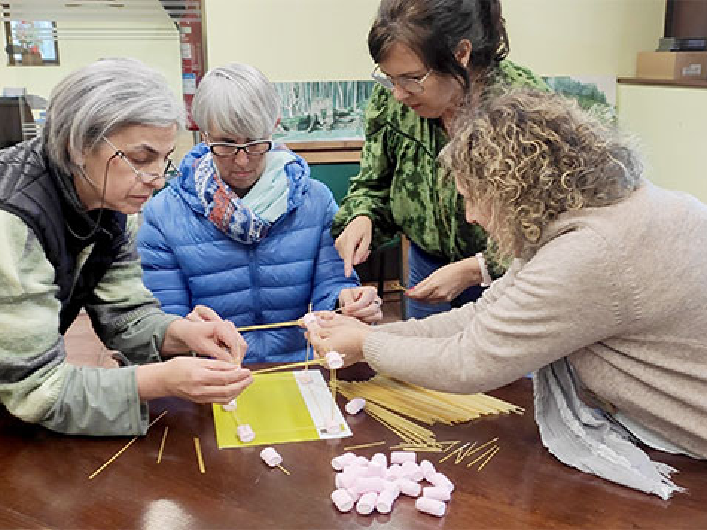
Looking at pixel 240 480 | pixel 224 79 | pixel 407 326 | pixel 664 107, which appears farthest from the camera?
pixel 664 107

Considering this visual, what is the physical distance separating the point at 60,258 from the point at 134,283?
385 millimetres

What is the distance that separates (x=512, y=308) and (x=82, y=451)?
84 centimetres

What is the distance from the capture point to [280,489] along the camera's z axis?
133cm

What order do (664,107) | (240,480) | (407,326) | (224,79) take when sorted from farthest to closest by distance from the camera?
(664,107), (224,79), (407,326), (240,480)

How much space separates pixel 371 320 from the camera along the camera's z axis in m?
2.17

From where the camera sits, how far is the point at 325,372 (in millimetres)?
1877

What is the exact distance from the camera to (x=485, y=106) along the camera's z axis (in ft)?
4.84

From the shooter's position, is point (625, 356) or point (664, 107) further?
point (664, 107)

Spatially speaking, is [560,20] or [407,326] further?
[560,20]

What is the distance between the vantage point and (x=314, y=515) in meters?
1.25

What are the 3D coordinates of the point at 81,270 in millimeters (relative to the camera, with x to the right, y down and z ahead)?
(-579, 11, 1649)

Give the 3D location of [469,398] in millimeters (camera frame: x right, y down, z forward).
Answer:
(255, 292, 1699)

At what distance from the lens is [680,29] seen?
16.7ft

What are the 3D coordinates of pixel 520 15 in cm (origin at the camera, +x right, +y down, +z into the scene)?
(110, -165, 514)

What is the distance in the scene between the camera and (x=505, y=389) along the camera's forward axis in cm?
176

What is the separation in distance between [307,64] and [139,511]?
13.5 feet

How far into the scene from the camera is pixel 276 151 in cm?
245

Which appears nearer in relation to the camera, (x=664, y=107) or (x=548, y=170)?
(x=548, y=170)

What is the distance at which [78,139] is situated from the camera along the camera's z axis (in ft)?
4.72

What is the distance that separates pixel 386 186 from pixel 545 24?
319cm

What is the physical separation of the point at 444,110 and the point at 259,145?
543 mm

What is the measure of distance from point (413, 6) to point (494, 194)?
30.6 inches
